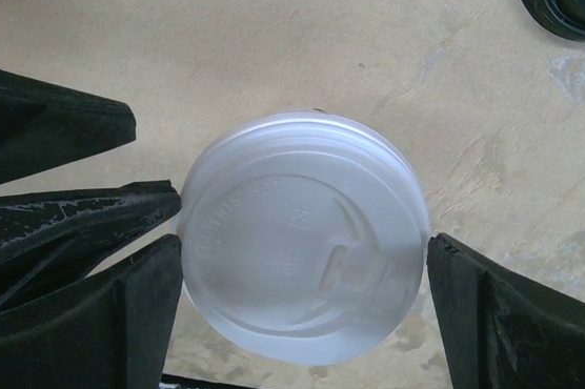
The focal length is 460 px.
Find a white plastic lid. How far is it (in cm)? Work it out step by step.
Pixel: (303, 226)
Endpoints: (181, 209), (424, 263)
Size in the image = √((424 − 181)² + (263 − 209)²) = 249 px
True size ≈ 8.0 cm
Depth = focal length × true size / size in the image = 460 × 8.0 / 249 = 14.8 cm
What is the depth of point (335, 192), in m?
0.140
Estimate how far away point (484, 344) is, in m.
0.104
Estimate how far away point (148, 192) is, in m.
0.129
